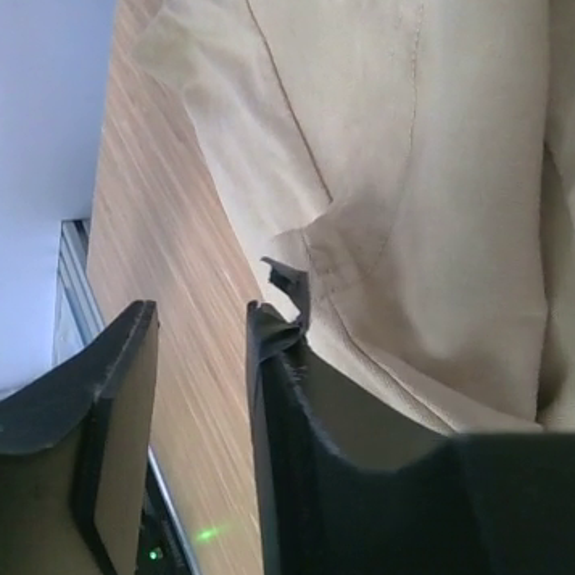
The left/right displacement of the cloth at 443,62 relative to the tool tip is 2.3in to the right.
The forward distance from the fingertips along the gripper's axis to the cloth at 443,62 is 1.8in.
